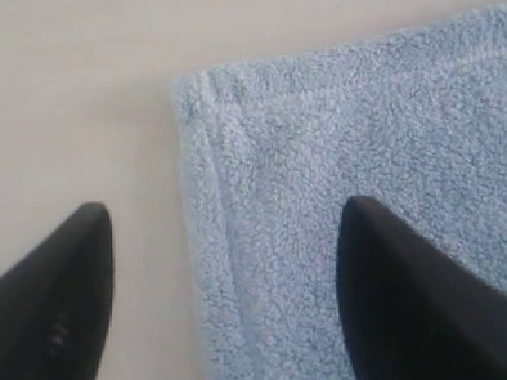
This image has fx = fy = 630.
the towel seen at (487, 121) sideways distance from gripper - 4.2 inches right
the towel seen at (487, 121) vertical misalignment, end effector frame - 1.0 inches down
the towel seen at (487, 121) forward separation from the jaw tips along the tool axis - 5.6 inches
